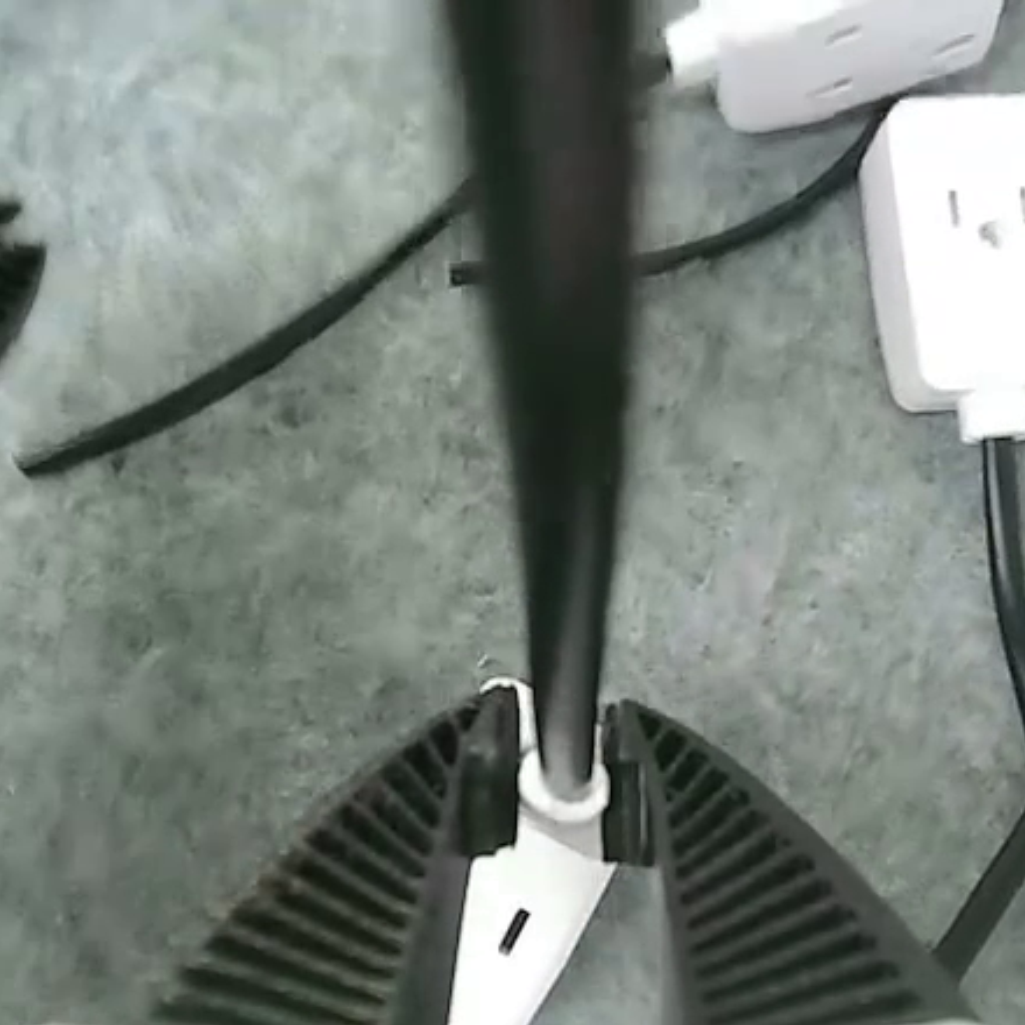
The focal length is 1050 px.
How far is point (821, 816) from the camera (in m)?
0.185
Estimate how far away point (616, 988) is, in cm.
17.6
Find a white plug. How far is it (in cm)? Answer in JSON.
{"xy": [970, 199], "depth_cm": 18.9}
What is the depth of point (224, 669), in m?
0.183
